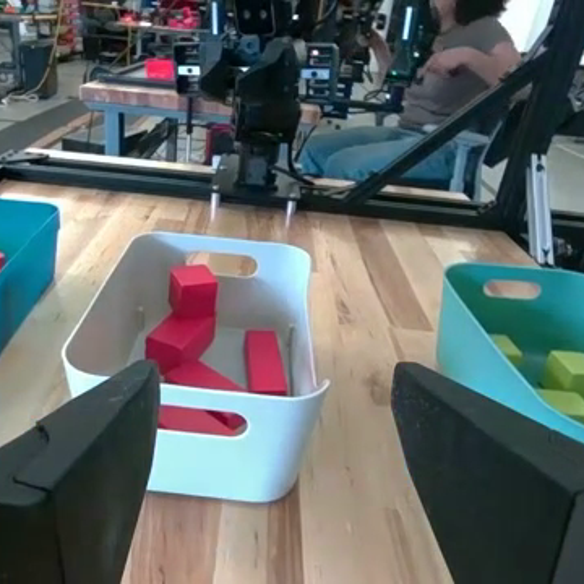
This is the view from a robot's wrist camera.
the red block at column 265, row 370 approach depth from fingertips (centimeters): 23.7
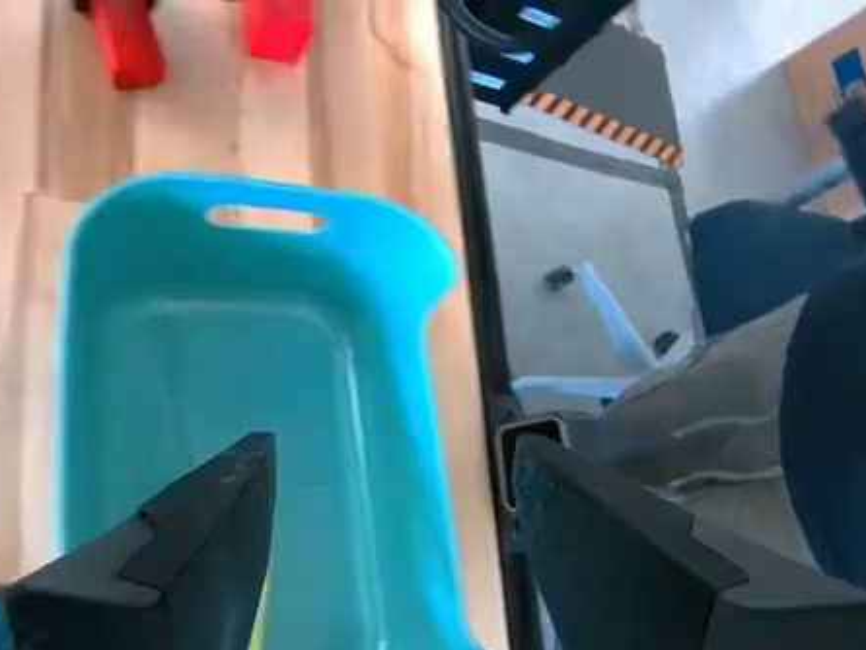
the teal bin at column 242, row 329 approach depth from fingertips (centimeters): 17.6
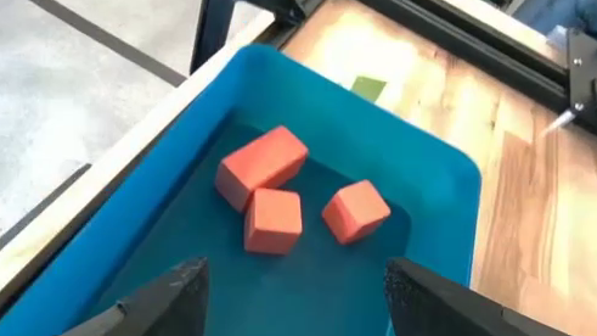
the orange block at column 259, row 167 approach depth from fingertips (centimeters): 15.5
